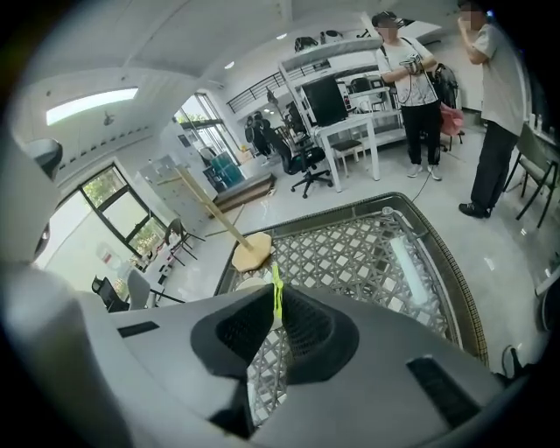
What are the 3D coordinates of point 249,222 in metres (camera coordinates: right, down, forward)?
(-0.450, 0.016, 1.949)

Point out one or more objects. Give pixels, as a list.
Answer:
- stick (276,298)
- cup (249,282)
- white strip (407,262)

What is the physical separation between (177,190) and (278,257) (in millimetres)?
2988

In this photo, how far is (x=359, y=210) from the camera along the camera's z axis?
1.157 feet

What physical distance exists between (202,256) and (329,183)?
2172 mm

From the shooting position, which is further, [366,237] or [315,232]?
[315,232]

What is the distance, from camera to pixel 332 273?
0.887 feet

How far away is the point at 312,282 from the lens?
278mm

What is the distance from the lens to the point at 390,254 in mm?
232

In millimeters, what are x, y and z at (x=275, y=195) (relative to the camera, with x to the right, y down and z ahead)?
(-76, -443, 2202)

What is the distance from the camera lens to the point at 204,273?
1.559m

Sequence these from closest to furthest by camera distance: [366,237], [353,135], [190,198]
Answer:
[366,237] → [353,135] → [190,198]

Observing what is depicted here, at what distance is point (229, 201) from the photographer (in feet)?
9.450

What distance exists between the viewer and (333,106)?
0.996 m

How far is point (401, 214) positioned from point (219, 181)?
14.855 ft

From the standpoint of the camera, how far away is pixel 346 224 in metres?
0.345

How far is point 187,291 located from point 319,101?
270.0 cm

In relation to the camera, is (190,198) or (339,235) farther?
(190,198)
